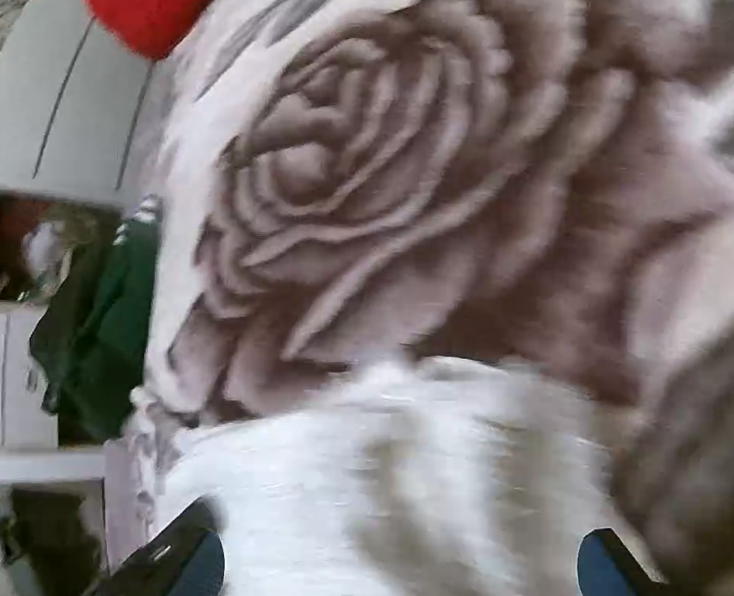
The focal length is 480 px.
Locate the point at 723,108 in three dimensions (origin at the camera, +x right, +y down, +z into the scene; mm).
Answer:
(152, -96, 156)

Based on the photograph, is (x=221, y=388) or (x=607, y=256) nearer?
(x=607, y=256)

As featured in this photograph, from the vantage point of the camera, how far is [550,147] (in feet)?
0.72

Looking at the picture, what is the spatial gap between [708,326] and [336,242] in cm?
23.3

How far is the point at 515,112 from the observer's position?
0.24m

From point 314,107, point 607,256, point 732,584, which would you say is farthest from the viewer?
point 314,107

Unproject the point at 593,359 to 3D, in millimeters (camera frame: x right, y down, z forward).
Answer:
(94, 22, 181)

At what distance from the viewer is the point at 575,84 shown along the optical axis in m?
0.21

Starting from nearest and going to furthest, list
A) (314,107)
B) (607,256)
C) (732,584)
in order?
1. (732,584)
2. (607,256)
3. (314,107)

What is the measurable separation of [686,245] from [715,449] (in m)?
0.08

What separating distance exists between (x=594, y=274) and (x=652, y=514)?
103 mm

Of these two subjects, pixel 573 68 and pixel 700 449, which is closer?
pixel 700 449

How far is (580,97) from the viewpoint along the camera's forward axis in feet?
0.69

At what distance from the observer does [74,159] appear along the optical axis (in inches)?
52.07

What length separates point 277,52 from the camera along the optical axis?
45.3 cm

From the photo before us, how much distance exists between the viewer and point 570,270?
0.650 feet

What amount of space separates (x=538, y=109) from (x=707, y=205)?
0.339 feet

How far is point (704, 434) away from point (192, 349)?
0.44 m

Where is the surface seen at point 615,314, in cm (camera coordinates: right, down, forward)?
(10.2, 0.3, 17.9)

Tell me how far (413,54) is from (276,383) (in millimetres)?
258

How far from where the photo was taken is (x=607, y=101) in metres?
0.20

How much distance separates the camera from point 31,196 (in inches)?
48.05
